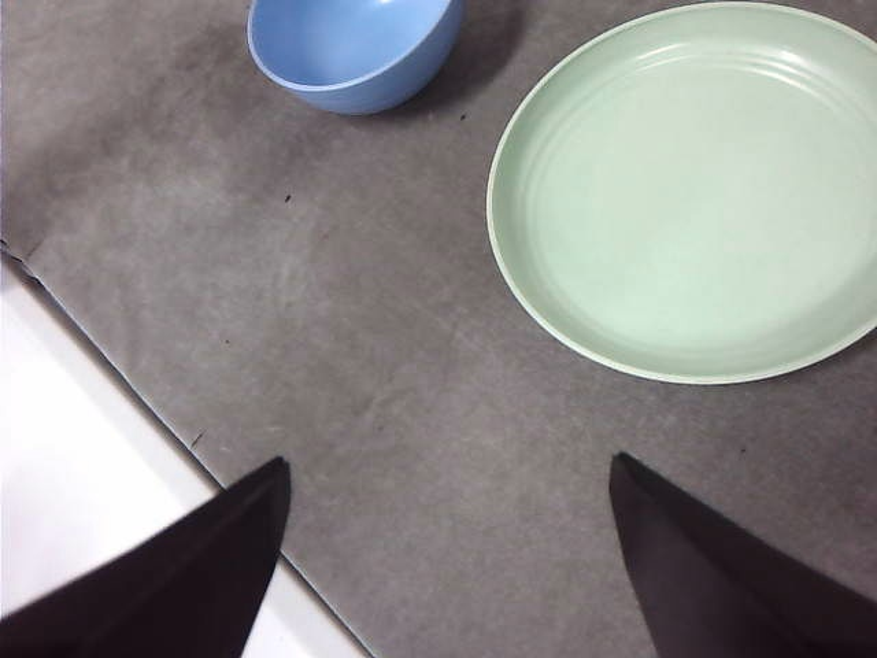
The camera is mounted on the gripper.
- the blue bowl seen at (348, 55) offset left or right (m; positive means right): -0.068
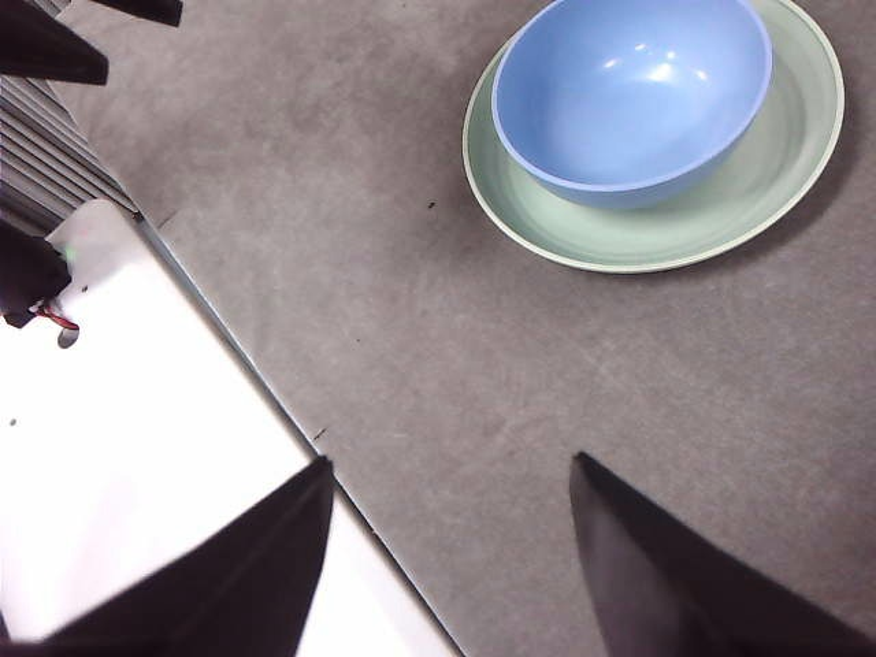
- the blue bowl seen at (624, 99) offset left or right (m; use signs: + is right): +0.103
